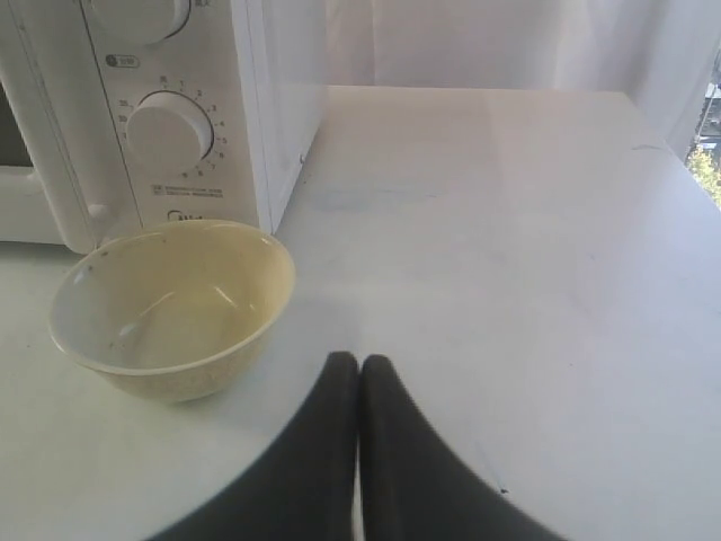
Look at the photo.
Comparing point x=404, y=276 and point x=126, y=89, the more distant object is point x=404, y=276.
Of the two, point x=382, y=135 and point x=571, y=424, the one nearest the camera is point x=571, y=424.
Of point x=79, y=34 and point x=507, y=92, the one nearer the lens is point x=79, y=34.
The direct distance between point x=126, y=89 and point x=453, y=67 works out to 0.536 m.
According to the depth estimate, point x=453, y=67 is 0.761 m from the camera.
